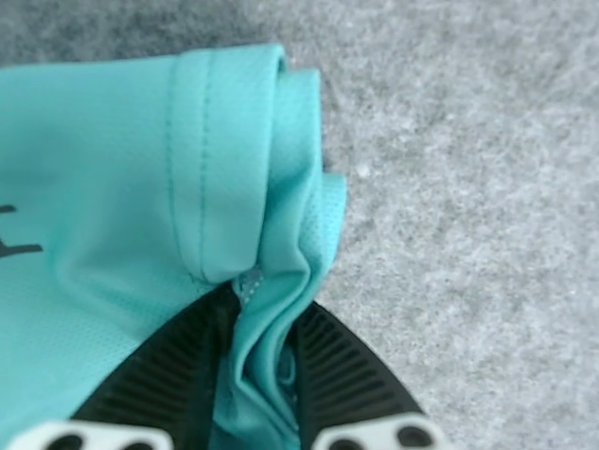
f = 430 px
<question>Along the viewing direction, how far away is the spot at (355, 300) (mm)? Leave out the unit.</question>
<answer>124</answer>
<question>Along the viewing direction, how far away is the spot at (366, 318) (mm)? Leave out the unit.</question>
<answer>126</answer>
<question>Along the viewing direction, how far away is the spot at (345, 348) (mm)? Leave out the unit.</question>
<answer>99</answer>
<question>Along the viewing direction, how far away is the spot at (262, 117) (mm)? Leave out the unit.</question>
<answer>89</answer>
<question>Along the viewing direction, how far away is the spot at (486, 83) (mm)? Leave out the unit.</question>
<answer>105</answer>
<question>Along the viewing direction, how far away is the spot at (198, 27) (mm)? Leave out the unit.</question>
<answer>101</answer>
